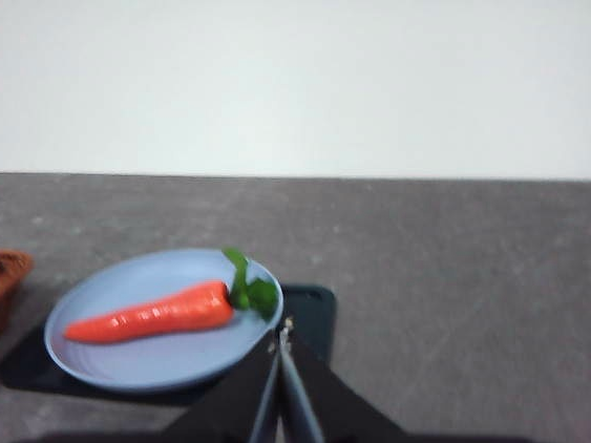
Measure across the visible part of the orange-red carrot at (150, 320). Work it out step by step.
Actual size ≈ 12.5 cm
Endpoints: (80, 341), (226, 299)
Size in pixels = √((226 - 80)² + (341 - 299)²) = 152 px
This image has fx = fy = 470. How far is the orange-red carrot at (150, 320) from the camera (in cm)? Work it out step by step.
Depth = focal length · actual size / size in pixels = 470 · 12.5 / 152 = 38.7 cm
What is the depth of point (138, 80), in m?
0.759
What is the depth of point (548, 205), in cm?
63.1
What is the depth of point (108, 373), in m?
0.376
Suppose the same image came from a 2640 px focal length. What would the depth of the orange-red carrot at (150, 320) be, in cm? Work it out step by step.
Depth = focal length · actual size / size in pixels = 2640 · 12.5 / 152 = 217.1 cm
